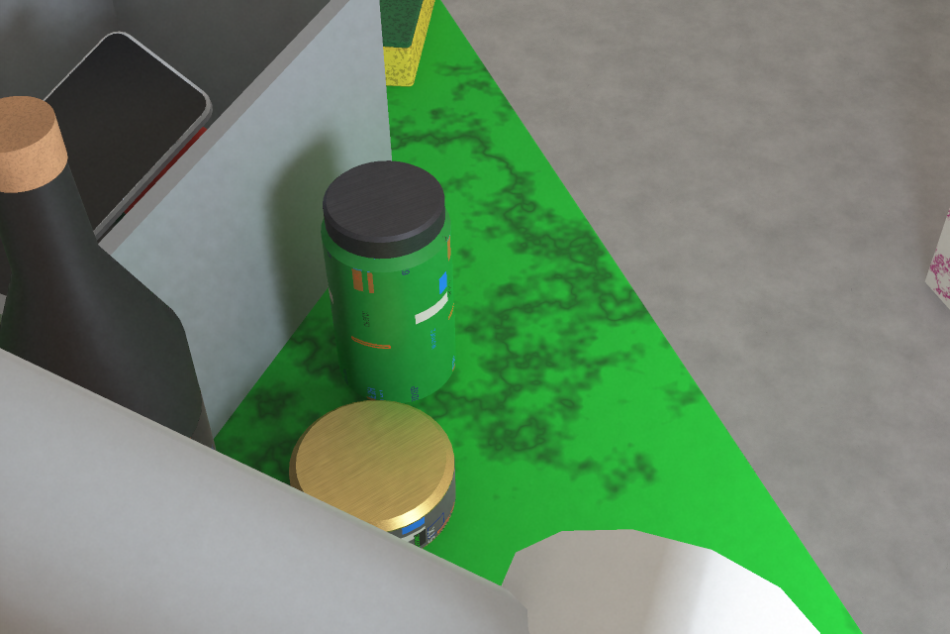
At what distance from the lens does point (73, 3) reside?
793 mm

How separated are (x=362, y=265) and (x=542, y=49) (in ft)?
6.323

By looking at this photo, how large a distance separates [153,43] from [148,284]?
0.283 metres

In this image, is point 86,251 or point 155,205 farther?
point 155,205

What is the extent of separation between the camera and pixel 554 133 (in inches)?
91.71

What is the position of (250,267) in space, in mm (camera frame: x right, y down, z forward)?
(-120, -26, 698)

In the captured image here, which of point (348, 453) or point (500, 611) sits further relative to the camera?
point (348, 453)

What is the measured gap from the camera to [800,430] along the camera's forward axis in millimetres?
1859

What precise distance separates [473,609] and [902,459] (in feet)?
5.477

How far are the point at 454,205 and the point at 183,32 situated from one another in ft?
0.666

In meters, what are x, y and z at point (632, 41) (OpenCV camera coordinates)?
(0.306, -0.535, 2.520)

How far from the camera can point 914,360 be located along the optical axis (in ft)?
6.389

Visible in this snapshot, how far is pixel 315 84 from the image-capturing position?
702 mm

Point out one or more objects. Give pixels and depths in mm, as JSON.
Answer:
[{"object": "jar", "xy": [390, 280], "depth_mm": 655}]

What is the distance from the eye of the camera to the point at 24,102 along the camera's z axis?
43.6 centimetres

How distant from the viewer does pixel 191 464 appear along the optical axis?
11.26 inches

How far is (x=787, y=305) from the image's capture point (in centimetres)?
202.8

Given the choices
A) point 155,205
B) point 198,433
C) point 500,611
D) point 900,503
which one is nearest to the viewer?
point 500,611
